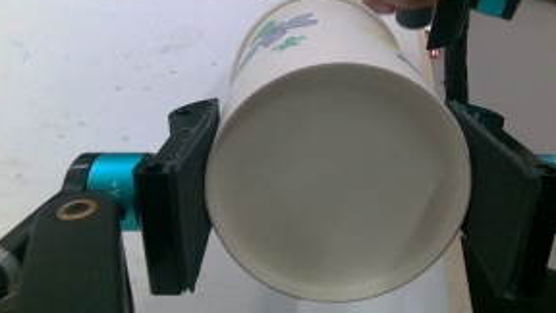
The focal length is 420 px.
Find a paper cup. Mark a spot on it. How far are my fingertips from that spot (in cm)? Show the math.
Where the fingertips would meet: pixel (329, 154), depth ≈ 11.4 cm
Paper cup: pixel (336, 180), depth ≈ 8.3 cm
Ahead = object depth − fingertip depth = 8.3 − 11.4 = -3.1 cm
Right of the fingertips ≈ -0.1 cm
Down from the fingertips ≈ 0.3 cm
Total distance = √(ahead² + right² + down²) = √((-3.1)² + (-0.1)² + 0.3²) = 3.1 cm
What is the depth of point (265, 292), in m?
0.191
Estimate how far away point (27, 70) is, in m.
0.300
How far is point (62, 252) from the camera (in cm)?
5.8
